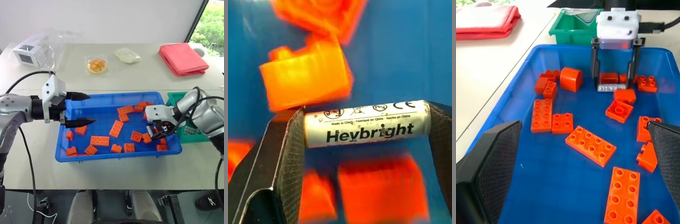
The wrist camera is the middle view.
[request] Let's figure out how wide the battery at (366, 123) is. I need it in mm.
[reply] 14 mm
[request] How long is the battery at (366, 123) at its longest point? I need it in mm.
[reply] 48 mm
